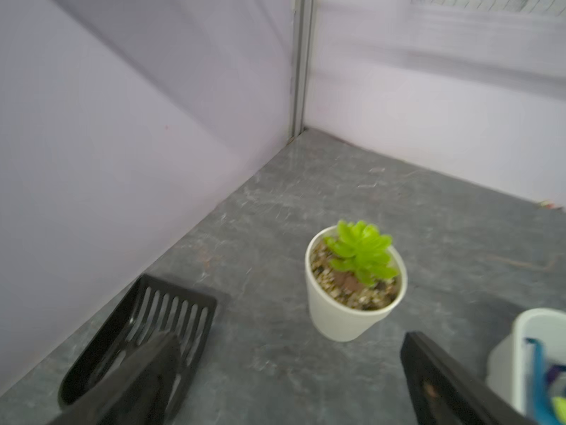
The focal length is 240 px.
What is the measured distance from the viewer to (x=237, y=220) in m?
0.381

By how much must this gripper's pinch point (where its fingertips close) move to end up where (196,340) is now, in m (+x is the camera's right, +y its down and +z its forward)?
(-0.089, 0.074, 0.151)

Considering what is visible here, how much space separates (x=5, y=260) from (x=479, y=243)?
0.572m

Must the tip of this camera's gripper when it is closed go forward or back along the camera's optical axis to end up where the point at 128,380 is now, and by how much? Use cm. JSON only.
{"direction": "back", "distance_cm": 2.1}

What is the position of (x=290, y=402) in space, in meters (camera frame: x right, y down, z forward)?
(0.007, 0.165, 0.224)

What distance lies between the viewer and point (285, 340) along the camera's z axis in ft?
0.857

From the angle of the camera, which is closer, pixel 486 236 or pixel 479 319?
pixel 479 319

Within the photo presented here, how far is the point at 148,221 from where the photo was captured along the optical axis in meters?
0.327

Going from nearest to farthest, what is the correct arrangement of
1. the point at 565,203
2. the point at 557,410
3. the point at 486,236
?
the point at 557,410, the point at 486,236, the point at 565,203

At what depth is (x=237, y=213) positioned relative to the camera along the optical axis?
1.291 feet

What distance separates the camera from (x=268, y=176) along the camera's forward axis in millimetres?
469

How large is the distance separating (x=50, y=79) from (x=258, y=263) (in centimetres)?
26.7

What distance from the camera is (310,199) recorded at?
425mm

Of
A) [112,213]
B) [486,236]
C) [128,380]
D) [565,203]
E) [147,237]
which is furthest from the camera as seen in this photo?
[565,203]

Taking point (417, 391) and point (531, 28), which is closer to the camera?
point (417, 391)

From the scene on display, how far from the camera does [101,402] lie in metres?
0.066

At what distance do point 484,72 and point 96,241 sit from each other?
630 mm

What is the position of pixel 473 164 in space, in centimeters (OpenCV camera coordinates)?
(38.7, -9.1, 47.7)

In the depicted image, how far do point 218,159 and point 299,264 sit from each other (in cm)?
21.9

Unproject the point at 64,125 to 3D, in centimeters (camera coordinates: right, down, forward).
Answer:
(-20.0, -7.5, 22.0)

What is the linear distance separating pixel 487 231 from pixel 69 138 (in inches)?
22.34

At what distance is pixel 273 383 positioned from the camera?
0.769 ft

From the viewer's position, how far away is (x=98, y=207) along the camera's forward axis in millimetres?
267

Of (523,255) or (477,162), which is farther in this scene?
(477,162)

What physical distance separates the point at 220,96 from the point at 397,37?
343 mm

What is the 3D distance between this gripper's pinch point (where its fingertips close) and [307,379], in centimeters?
17.7

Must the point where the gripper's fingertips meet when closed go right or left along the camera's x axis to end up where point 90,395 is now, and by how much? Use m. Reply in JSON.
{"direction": "left", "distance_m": 0.055}
